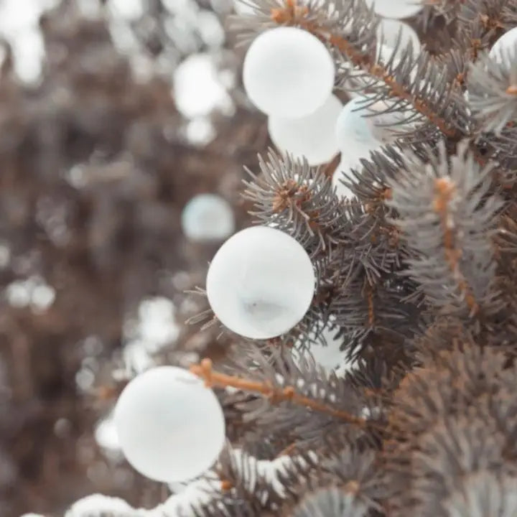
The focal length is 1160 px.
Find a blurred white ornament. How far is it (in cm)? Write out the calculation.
Location: (169, 424)
Endpoints: (144, 372), (194, 477)
Span in pixels = sqrt((194 - 144)^2 + (477 - 372)^2) = 116 px
Physical span: about 7.5 cm
Depth = focal length * physical span / span in pixels = 1160 * 7.5 / 116 = 75.0 cm
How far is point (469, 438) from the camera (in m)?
0.639
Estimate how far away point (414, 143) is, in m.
0.863
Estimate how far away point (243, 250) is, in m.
0.782
